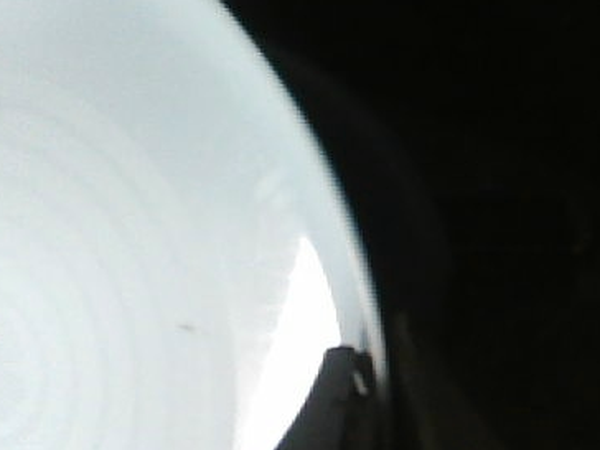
Of the surface at [289, 134] and the surface at [315, 60], the one with the larger depth is the surface at [315, 60].
The surface at [185, 351] lies at roughly 135 mm from the camera.
The photo places the surface at [549, 164] at a depth of 171 mm.
From the look of it, the surface at [304, 160] is 121 mm from the camera.
The surface at [511, 127] has a depth from the camera of 173 mm.
